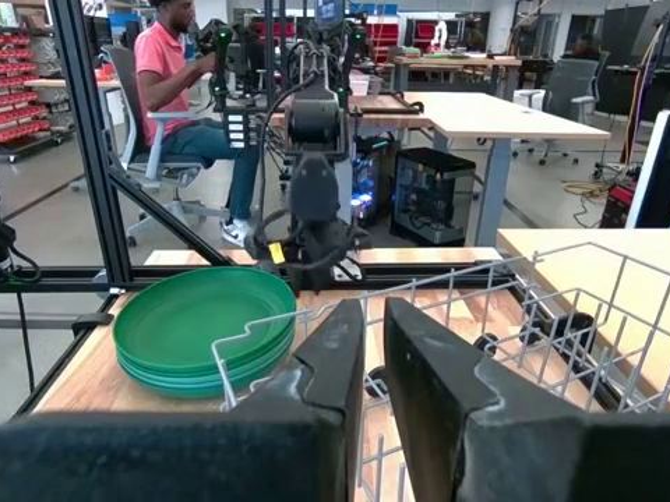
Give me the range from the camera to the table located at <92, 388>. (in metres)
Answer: 0.589 metres
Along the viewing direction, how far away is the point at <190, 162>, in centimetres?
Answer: 240.3 centimetres
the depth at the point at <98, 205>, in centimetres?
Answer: 77.4 centimetres
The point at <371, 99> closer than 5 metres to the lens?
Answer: yep
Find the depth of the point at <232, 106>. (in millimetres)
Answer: 2250 millimetres
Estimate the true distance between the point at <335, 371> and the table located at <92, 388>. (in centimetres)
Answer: 62.8 centimetres
